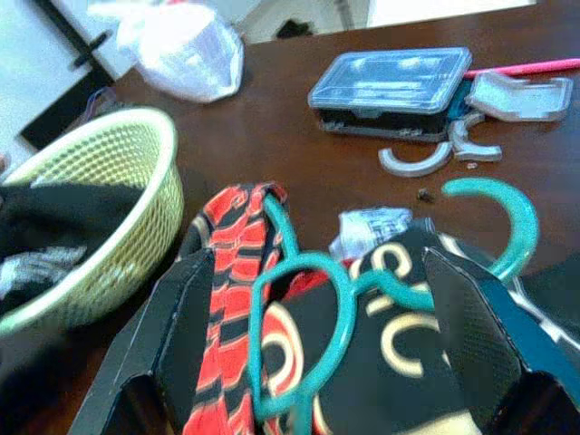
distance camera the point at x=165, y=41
55.1 centimetres
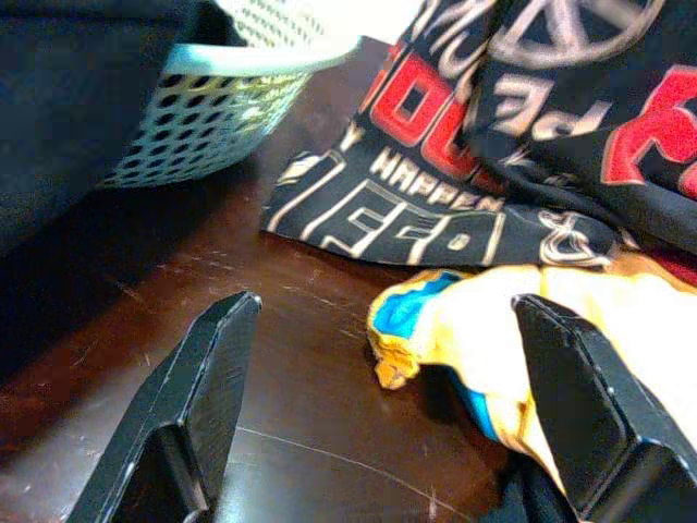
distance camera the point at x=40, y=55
9.7 centimetres
